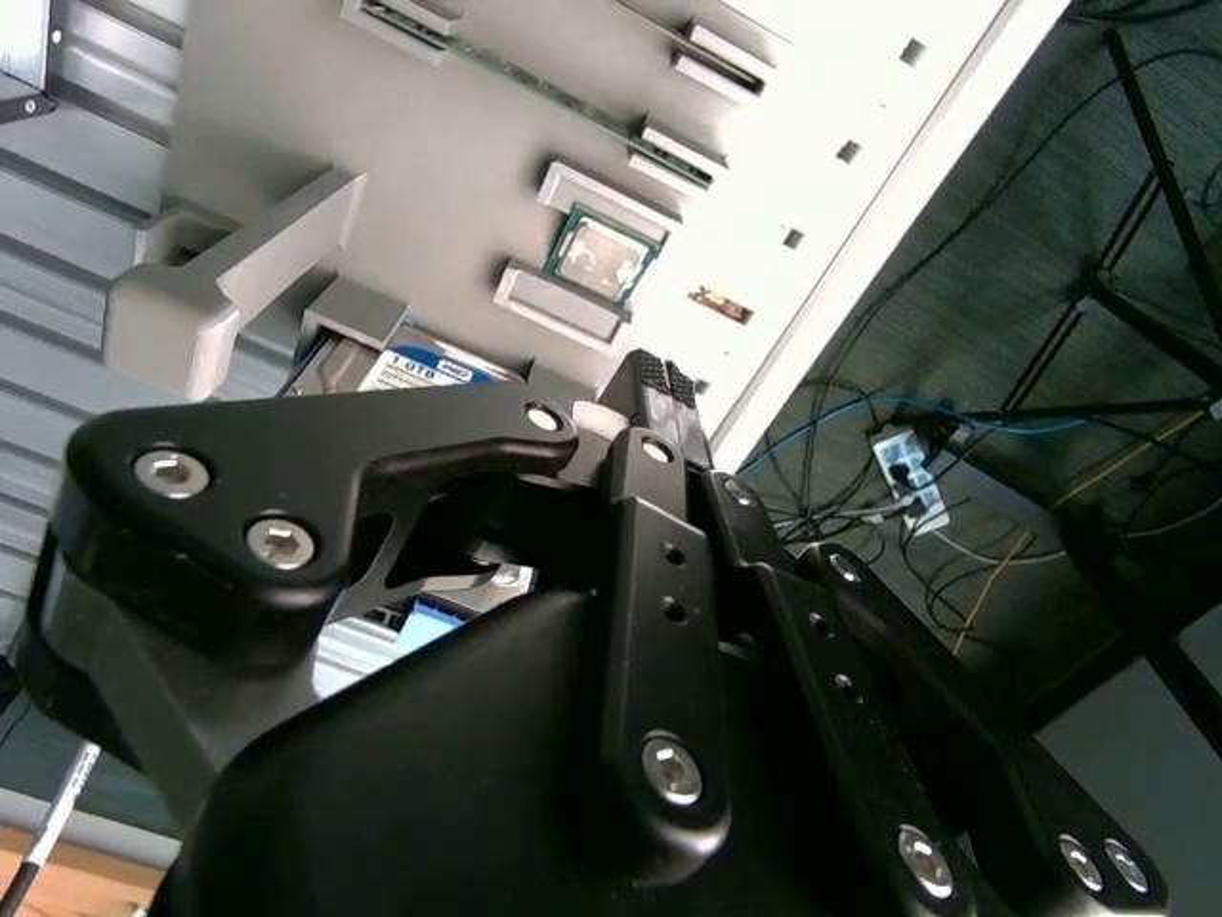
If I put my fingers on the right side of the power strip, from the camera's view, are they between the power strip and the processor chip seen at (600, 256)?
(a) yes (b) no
b
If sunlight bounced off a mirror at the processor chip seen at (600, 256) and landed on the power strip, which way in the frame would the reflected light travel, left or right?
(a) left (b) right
b
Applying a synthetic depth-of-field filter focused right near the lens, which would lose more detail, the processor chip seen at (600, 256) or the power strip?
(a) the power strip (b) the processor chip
a
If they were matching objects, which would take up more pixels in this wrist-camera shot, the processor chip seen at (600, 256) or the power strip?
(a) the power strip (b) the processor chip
b
